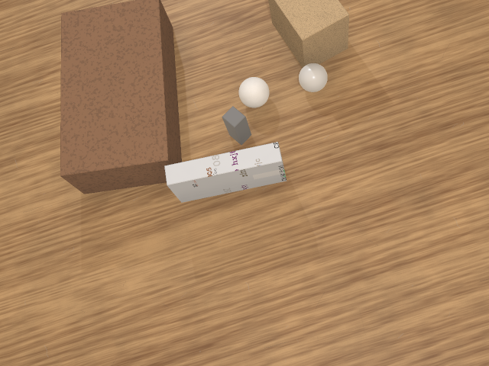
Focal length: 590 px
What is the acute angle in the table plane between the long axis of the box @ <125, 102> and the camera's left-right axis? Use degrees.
84
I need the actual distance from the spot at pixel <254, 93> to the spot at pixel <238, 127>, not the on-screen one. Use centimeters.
6
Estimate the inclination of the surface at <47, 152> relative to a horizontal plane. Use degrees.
0
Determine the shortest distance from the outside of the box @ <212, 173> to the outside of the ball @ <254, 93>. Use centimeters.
8
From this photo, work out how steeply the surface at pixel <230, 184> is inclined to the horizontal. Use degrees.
90
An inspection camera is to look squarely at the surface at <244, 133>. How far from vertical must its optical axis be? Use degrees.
90
